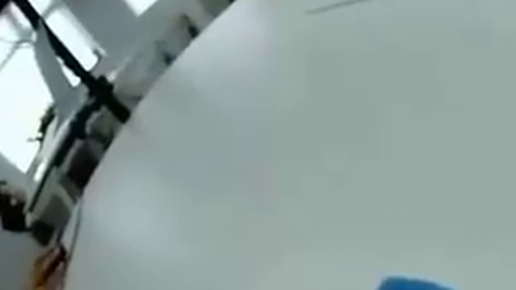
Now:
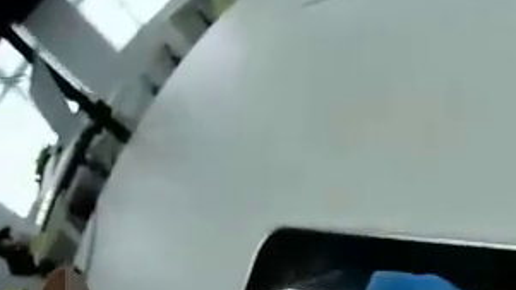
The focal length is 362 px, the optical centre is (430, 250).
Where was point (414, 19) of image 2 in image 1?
[425, 53]
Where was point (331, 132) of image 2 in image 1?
[316, 182]
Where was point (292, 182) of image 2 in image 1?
[269, 233]
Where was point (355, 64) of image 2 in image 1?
[354, 98]
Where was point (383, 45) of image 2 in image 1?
[387, 80]
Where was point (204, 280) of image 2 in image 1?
out of view
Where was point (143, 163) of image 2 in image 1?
[134, 155]
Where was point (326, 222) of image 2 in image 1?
out of view
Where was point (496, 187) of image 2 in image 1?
out of view
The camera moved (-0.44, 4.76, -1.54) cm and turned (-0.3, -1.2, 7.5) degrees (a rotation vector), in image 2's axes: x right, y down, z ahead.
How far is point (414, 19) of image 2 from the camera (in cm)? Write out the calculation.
Match in image 1: (425, 53)
Lens distortion: too large to triangulate
Depth ≈ 27.4 cm
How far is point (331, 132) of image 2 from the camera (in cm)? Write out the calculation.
Match in image 1: (316, 182)
Lens distortion: too large to triangulate
Depth ≈ 23.9 cm
